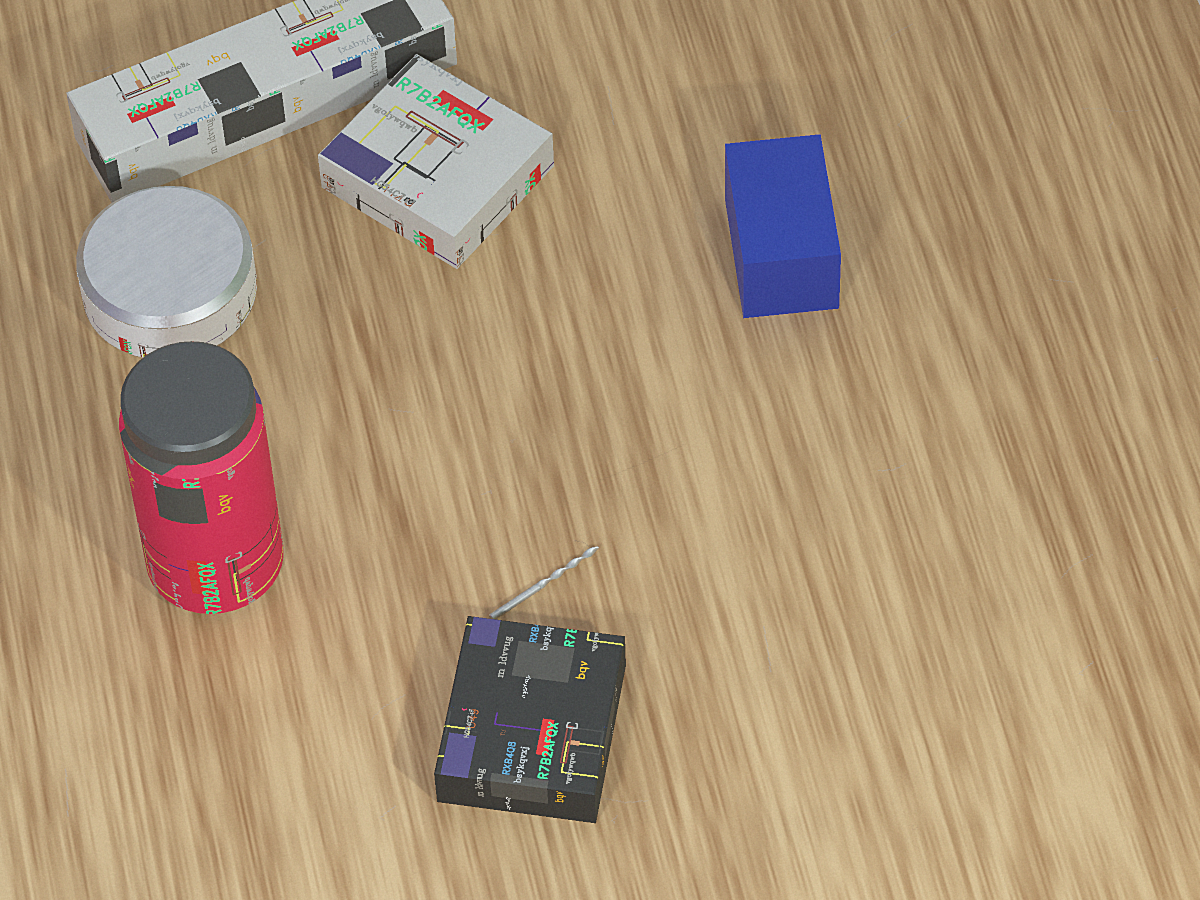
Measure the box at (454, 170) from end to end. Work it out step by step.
True size ≈ 9.1 cm
Endpoints: (358, 113), (514, 207)
Size in the image = √((514 − 358)² + (207 − 113)²) = 182 px
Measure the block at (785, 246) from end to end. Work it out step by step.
True size ≈ 8.5 cm
Endpoints: (769, 139), (796, 312)
Size in the image = √((796 − 769)² + (312 − 139)²) = 175 px
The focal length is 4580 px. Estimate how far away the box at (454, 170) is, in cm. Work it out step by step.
Depth = focal length × true size ÷ size in the image = 4580 × 9.1 ÷ 182 = 229.0 cm
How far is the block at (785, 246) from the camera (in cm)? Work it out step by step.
Depth = focal length × true size ÷ size in the image = 4580 × 8.5 ÷ 175 = 222.5 cm
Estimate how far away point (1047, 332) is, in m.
2.207
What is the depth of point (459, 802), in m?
2.066
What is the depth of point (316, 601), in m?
2.131
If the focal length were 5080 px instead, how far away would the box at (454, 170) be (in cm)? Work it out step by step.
Depth = focal length × true size ÷ size in the image = 5080 × 9.1 ÷ 182 = 254.0 cm
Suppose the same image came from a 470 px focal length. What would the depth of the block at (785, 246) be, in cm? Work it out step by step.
Depth = focal length × true size ÷ size in the image = 470 × 8.5 ÷ 175 = 22.8 cm
